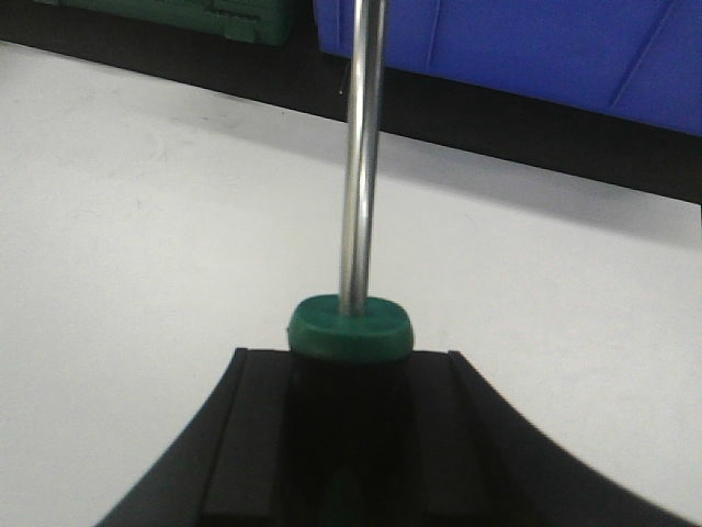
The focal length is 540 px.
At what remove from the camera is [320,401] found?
93 millimetres

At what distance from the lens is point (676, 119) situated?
1.782 feet

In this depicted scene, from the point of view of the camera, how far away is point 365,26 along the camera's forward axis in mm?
104

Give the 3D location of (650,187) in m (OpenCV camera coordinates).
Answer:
(0.306, -0.059, 0.561)

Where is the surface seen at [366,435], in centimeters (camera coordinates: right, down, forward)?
(0.3, 3.3, 9.6)

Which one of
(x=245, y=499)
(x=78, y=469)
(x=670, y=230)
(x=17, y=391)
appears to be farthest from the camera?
(x=670, y=230)

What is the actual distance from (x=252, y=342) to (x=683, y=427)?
0.351 m

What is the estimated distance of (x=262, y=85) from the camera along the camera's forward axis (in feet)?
2.041

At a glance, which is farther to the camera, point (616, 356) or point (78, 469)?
point (616, 356)

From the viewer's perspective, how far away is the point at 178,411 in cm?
42.9

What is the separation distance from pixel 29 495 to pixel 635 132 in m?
0.628

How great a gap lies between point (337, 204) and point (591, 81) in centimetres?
27.7

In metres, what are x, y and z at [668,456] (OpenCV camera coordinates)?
(0.242, 0.161, 0.419)

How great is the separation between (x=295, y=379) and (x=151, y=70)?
0.636 m

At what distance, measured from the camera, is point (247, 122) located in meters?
0.609

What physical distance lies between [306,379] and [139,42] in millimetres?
655

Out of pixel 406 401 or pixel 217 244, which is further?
pixel 217 244

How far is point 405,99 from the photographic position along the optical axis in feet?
1.961

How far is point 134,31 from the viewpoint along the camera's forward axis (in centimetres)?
64.4

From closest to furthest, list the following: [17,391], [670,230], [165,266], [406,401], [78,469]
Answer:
[406,401] → [78,469] → [17,391] → [165,266] → [670,230]

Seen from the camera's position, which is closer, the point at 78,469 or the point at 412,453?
the point at 412,453

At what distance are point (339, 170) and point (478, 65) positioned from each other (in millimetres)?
179

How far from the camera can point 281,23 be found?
0.599 meters
